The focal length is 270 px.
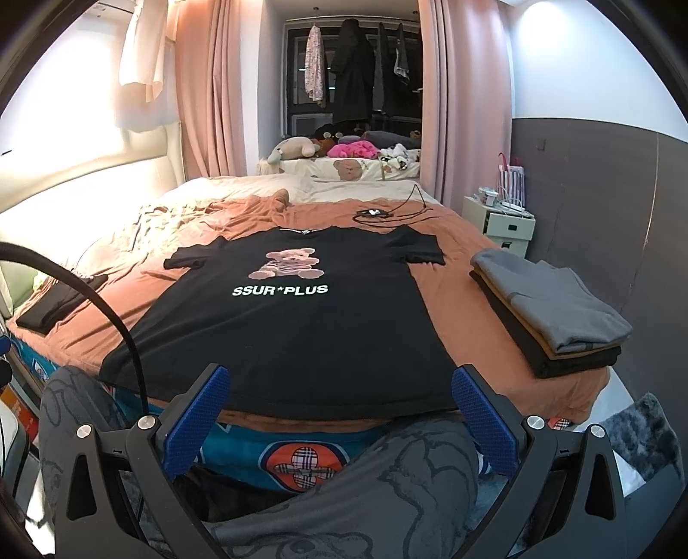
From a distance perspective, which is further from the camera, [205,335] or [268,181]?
[268,181]

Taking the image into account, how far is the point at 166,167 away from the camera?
162.7 centimetres

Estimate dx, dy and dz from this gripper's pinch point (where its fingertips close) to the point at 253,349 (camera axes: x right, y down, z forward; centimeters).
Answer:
(-13.7, 5.0, 29.8)

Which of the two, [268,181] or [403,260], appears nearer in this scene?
[403,260]

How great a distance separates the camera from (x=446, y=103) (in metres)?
1.529

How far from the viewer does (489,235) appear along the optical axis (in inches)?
62.75

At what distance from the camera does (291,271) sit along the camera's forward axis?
675mm

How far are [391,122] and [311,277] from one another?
250.4 centimetres

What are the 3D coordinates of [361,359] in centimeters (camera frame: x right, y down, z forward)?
(3.4, 9.5, 41.1)

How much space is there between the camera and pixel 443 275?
662mm

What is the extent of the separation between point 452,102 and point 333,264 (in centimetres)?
171.7

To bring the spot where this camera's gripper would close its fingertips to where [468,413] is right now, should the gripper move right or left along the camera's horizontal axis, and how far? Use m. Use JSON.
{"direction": "right", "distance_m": 0.051}

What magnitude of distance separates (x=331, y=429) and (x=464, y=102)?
2162mm

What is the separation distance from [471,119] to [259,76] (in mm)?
1602

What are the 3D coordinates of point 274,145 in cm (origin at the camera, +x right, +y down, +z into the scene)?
(-59.8, -138.4, 228.3)

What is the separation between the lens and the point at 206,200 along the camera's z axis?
1.297 m

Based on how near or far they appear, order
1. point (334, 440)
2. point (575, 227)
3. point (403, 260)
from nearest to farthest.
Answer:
point (334, 440), point (403, 260), point (575, 227)

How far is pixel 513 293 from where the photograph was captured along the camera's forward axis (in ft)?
1.397

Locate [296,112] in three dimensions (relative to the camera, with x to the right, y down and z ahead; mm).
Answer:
(-444, -1922, 2463)

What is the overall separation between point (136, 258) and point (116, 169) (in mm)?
829

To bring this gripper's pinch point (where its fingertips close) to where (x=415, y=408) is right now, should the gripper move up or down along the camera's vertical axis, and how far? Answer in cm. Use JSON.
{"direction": "down", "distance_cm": 10.7}

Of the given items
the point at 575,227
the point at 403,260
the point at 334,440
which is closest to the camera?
the point at 334,440

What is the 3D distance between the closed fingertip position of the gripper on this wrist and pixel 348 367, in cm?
27.6

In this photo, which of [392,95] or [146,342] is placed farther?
[392,95]

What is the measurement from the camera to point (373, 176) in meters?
1.931

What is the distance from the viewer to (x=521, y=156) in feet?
5.235

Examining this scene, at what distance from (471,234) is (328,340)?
74.5 centimetres
